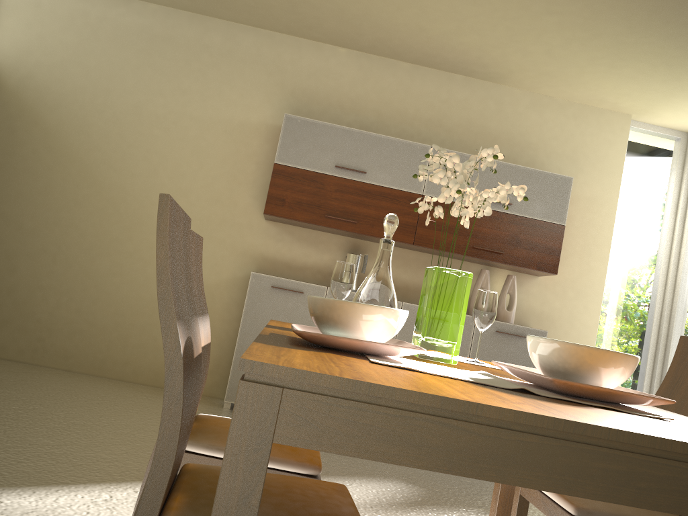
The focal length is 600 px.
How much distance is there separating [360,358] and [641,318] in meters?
4.72

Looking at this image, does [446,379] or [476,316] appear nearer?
[446,379]

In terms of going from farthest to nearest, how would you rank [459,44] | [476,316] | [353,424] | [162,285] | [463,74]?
[463,74] → [459,44] → [476,316] → [162,285] → [353,424]

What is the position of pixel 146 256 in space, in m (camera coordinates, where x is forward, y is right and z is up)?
(4.68, -1.55, 0.01)

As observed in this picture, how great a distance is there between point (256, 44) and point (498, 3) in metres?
2.00

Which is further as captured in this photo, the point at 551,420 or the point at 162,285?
the point at 162,285

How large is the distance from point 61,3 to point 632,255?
519 cm

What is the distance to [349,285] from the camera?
1912mm

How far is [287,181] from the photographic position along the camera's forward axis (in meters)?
4.48

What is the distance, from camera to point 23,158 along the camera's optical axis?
4.65m

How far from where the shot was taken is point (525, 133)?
5.04 meters

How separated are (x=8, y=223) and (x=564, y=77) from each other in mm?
4479

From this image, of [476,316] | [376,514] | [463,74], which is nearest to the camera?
[476,316]

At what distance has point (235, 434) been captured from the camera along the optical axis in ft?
2.58

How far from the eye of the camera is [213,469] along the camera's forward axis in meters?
1.31

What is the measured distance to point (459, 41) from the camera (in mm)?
4443

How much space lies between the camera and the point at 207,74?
15.8ft

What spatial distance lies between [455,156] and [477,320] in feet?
1.84

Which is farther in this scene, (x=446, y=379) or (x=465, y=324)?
(x=465, y=324)

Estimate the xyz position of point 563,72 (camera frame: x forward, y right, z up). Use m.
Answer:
(4.62, 1.70, 1.43)

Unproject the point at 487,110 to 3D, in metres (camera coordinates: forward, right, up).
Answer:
(5.02, 1.21, 1.24)

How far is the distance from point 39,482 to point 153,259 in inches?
101

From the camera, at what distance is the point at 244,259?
475 centimetres
